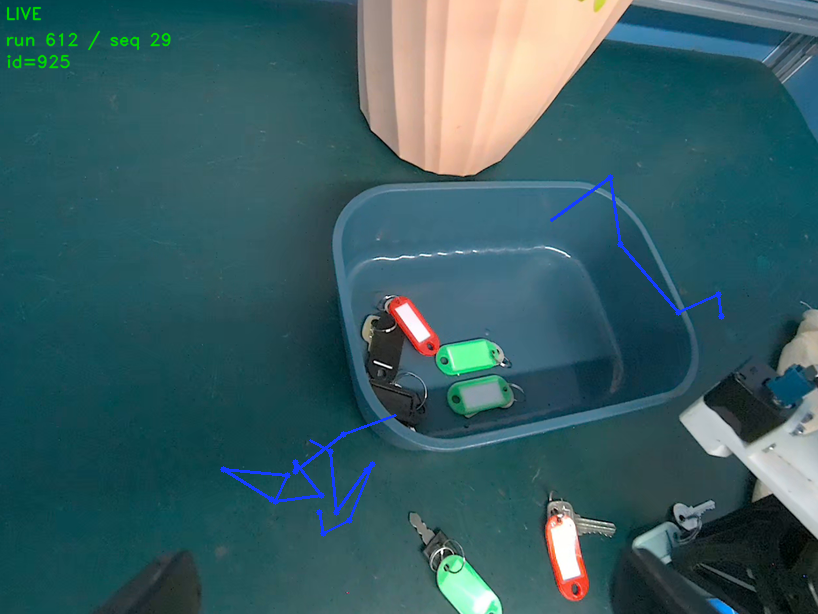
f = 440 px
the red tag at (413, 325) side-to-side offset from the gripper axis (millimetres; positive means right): 5
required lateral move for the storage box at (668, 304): right
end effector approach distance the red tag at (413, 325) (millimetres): 199
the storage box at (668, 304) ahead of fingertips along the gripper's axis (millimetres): 219
